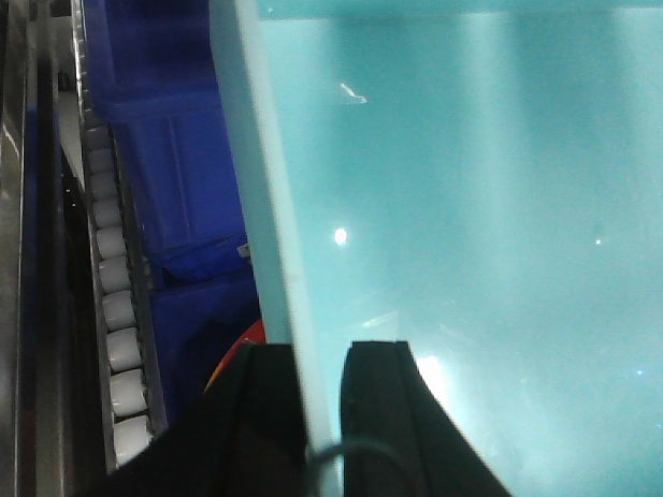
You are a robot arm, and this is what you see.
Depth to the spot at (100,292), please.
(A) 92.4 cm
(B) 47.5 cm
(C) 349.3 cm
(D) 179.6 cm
(B)
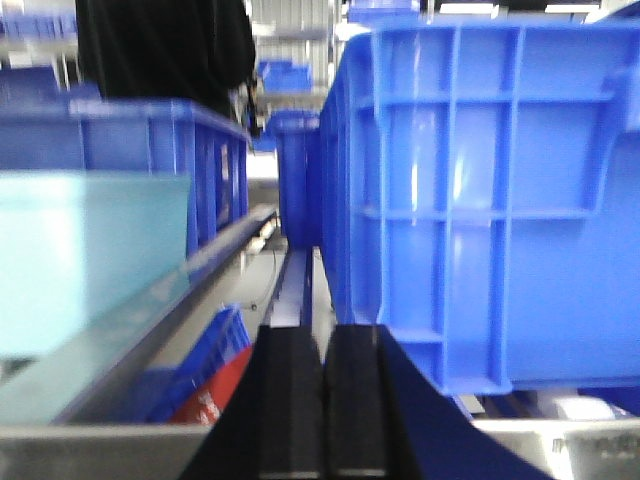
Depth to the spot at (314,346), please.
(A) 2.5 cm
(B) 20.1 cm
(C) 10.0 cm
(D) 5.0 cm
(C)
